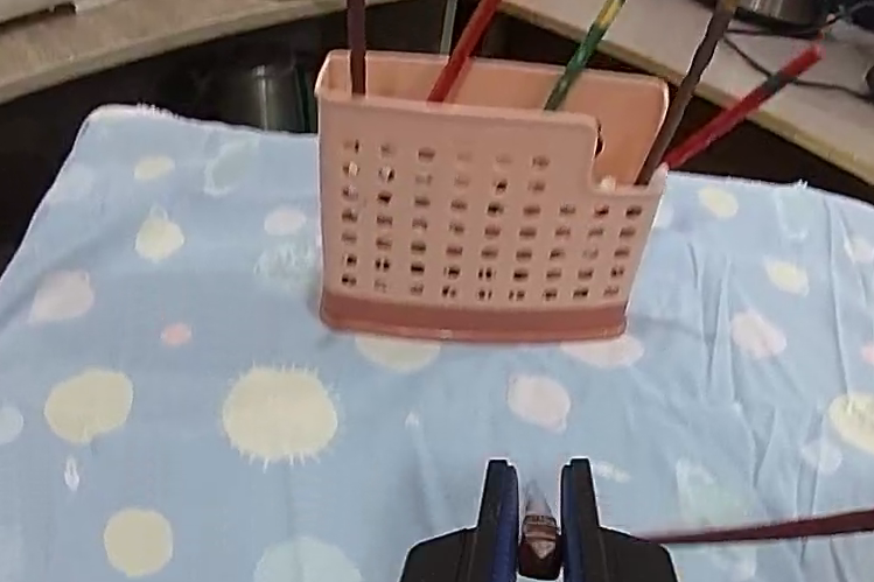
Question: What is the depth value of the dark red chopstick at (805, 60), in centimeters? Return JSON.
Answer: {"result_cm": 32.3}

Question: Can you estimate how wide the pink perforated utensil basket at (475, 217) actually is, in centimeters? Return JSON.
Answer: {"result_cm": 18.0}

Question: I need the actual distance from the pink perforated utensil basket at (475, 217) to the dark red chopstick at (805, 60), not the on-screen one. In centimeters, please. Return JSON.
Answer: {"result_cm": 18.6}

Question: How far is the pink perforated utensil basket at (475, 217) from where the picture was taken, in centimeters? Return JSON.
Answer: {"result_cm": 37.1}

